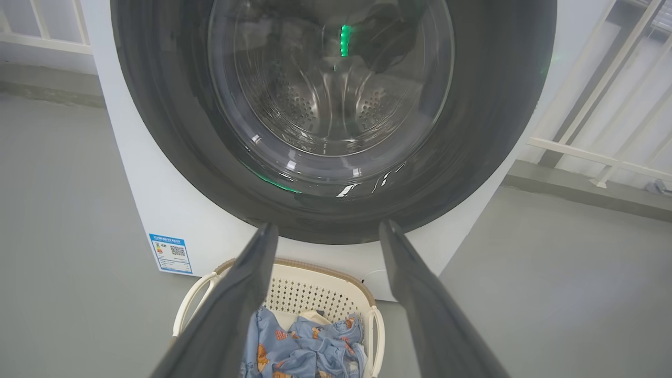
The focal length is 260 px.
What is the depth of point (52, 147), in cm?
83.9
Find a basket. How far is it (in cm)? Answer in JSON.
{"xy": [315, 289], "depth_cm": 50.5}
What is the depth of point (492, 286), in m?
0.697
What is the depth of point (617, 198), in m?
1.178
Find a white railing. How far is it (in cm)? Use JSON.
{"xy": [577, 147], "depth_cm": 123.5}
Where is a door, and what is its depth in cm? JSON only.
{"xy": [157, 105], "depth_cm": 31.4}
